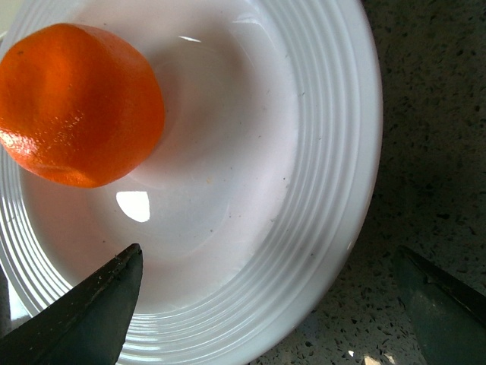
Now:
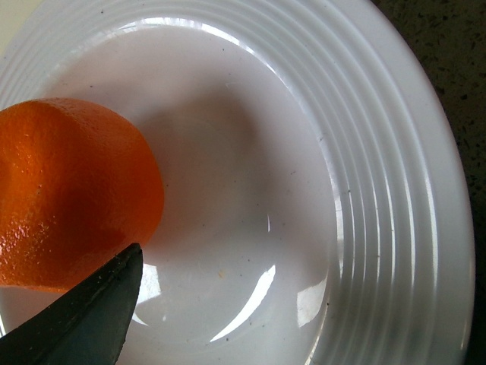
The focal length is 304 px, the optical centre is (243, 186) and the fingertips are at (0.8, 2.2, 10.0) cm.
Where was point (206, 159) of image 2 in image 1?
[200, 87]
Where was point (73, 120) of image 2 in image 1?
[95, 38]
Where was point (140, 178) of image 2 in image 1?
[147, 93]
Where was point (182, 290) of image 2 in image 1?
[177, 195]
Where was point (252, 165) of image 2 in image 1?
[237, 91]
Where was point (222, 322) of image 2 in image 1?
[208, 217]
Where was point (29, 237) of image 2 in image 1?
[62, 123]
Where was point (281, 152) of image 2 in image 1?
[259, 78]
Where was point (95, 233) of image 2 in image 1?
[111, 127]
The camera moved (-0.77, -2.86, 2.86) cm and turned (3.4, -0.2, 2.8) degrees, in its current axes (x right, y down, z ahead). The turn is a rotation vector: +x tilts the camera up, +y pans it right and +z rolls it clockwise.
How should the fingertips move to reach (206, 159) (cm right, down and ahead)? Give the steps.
Match in image 1: (200, 87)
Lens distortion: small
Corrected for the turn = (200, 87) rotated by (-3.4, 0.2, -2.8) degrees = (198, 109)
Shift in y = 109 - 159 = -50 px
Pixels from centre = 109 - 186 = -77 px
Depth = (focal length · move down - pixels from centre · move ahead) / shift = (304 · (-2.86) - (-77) · 2.86) / (-50) = (-869.44 - (-220.22)) / (-50) = -649.22 / (-50) = 13.0 cm
Right of the camera = (x - centre x) · depth / focal length = (206 - 243) · 13.0 / 304 = -1.6 cm
Down from the camera = (y - centre y) · depth / focal length = (159 - 186) · 13.0 / 304 = -1.2 cm
From the fingertips = (right, down, depth) - fingertips = (-1.6, -1.2, 13.0) - (0.8, 2.2, 10.0) = (-2.4, -3.4, 3.0) cm
Would the fingertips close on that exact spot? no
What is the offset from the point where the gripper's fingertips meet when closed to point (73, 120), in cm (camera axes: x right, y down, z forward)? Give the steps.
Match in image 1: (95, 38)
Lens distortion: small
Corrected for the turn = (95, 38) rotated by (-3.4, 0.2, -2.8) degrees = (94, 67)
Shift in y = 67 - 120 = -53 px
Pixels from centre = 67 - 186 = -119 px
Depth = (focal length · move down - pixels from centre · move ahead) / shift = (304 · (-2.86) - (-119) · 2.86) / (-53) = (-869.44 - (-340.34)) / (-53) = -529.1 / (-53) = 10.0 cm
Right of the camera = (x - centre x) · depth / focal length = (73 - 243) · 10.0 / 304 = -5.6 cm
Down from the camera = (y - centre y) · depth / focal length = (120 - 186) · 10.0 / 304 = -2.2 cm
From the fingertips = (right, down, depth) - fingertips = (-5.6, -2.2, 10.0) - (0.8, 2.2, 10.0) = (-6.4, -4.4, 0.0) cm
Would the fingertips close on that exact spot? no
